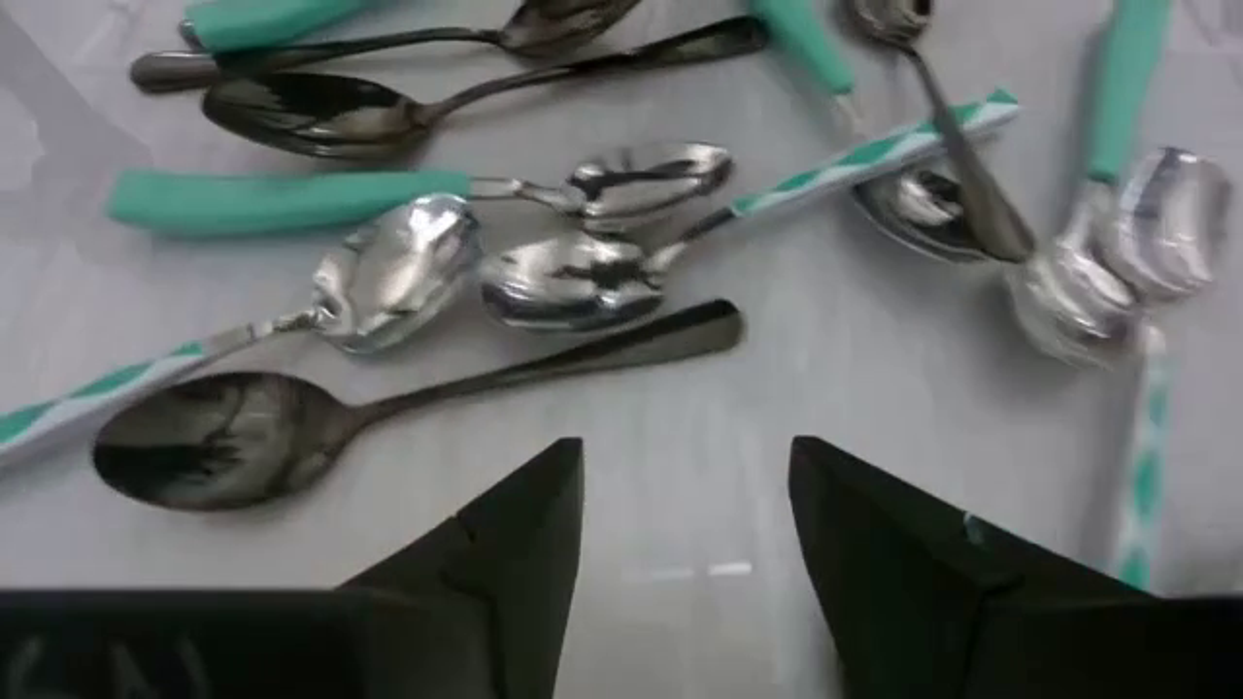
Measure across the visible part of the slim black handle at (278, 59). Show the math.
True size ≈ 14.0 cm
Edges: (130, 76), (499, 35)
Size in the image = sqrt((499 - 130)^2 + (76 - 35)^2) = 371 px
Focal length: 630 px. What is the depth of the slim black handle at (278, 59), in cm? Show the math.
Distance from the camera = focal length * true size / size in the image = 630 * 14.0 / 371 = 23.8 cm
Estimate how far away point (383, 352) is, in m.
0.184
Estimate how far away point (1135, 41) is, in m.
0.232
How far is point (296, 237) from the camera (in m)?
0.203
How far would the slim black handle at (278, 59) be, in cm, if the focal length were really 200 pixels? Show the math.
Distance from the camera = focal length * true size / size in the image = 200 * 14.0 / 371 = 7.5 cm
